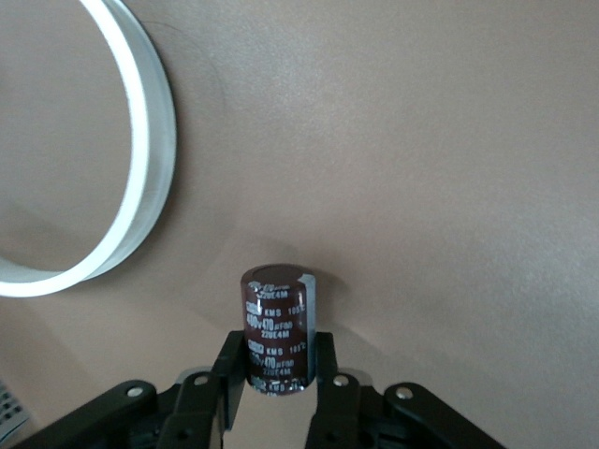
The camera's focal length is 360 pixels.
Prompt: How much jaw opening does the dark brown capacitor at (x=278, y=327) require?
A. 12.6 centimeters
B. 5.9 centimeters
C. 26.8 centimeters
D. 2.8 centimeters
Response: D

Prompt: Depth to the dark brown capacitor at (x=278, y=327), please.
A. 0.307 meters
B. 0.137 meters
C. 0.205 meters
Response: B

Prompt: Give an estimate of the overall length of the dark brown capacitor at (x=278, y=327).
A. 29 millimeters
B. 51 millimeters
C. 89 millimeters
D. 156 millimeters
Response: B

